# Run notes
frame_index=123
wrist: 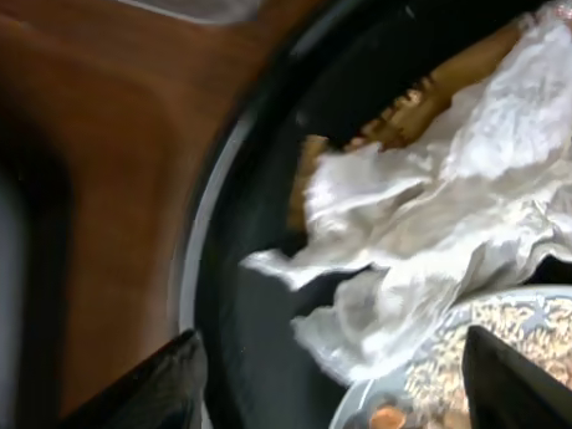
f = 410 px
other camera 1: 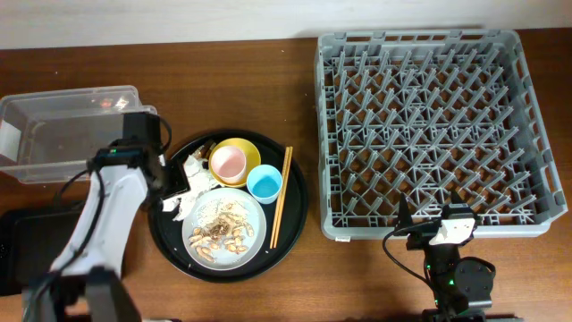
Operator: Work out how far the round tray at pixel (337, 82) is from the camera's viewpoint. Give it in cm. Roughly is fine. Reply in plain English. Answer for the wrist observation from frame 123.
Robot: The round tray at pixel (337, 82) sits 16 cm from the camera.
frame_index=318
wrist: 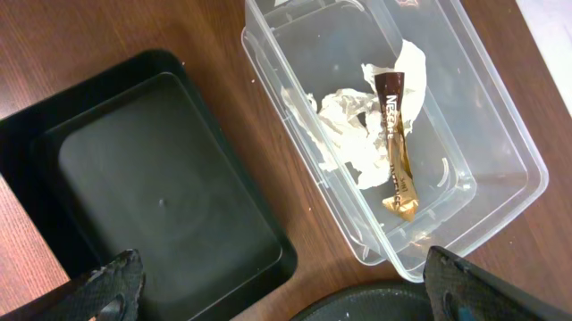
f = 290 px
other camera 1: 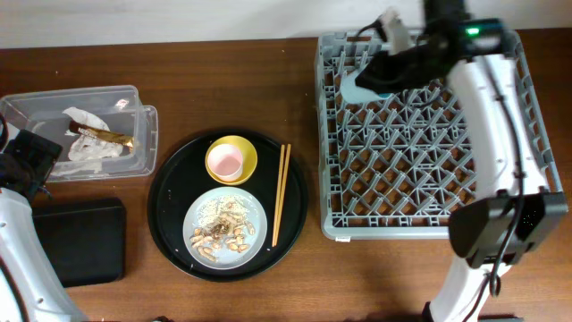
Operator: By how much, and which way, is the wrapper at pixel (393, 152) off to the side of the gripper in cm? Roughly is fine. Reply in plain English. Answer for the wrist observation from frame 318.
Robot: To be in line with the wrapper at pixel (393, 152), the fingertips should slide 12 cm to the right.
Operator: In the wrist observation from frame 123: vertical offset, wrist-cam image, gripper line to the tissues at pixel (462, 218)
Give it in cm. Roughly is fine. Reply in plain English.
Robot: In the wrist view, the vertical jog that puts the tool tip in line with the tissues at pixel (462, 218) is 1 cm up.
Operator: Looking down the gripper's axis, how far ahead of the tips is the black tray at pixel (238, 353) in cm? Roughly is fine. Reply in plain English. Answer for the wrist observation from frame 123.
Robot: Along the tool axis, the black tray at pixel (238, 353) sits beyond the tool tip by 7 cm.
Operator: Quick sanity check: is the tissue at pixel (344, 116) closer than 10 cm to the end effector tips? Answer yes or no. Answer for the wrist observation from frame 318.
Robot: No
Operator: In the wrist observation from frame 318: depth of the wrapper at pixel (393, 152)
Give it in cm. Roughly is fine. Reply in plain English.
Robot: The scene depth at the wrapper at pixel (393, 152) is 33 cm.
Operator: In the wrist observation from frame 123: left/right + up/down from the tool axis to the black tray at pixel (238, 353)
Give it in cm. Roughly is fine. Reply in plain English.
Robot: The lateral and vertical move bringing the gripper in line with the black tray at pixel (238, 353) is 5 cm to the left and 8 cm down.
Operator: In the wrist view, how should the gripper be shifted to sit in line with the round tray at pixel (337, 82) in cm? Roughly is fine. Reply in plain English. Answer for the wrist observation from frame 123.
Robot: The planar move that aligns the end effector with the round tray at pixel (337, 82) is 0 cm to the right and 5 cm up.
